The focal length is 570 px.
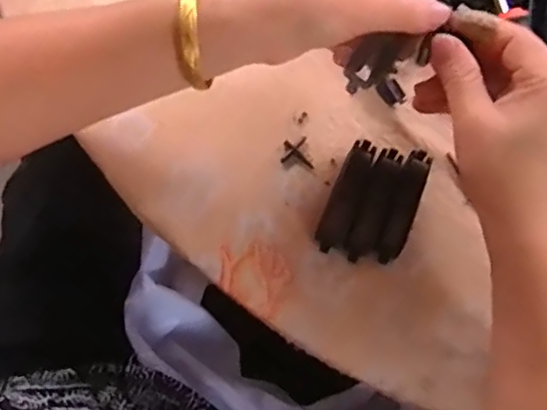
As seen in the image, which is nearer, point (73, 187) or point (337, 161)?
point (337, 161)

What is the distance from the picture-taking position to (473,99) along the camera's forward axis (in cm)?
29.2

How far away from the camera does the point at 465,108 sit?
0.963 feet

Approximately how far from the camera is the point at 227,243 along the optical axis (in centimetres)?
36.8

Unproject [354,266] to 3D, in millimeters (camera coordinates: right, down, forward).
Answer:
(53, 39, 367)

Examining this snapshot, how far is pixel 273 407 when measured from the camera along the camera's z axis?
0.57 meters

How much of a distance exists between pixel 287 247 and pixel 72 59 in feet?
0.55

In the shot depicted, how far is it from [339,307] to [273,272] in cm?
4.8

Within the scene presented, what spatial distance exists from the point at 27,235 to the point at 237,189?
239 mm

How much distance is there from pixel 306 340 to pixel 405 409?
0.26m

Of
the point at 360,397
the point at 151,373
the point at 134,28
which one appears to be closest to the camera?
the point at 134,28

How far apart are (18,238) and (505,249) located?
0.40m

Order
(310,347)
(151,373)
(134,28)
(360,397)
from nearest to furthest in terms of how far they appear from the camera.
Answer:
(134,28) < (310,347) < (151,373) < (360,397)

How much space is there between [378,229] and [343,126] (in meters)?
0.07

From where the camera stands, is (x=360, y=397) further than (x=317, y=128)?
Yes

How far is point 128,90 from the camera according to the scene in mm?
320

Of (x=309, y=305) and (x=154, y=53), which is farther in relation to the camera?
(x=309, y=305)

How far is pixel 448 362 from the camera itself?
0.35 metres

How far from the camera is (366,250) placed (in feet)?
1.19

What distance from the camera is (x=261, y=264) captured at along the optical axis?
1.196ft

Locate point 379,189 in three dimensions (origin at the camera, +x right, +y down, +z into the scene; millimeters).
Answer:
(68, -10, 364)

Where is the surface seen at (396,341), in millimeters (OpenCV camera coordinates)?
(77, 85, 356)

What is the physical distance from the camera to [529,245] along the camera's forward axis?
0.28 m
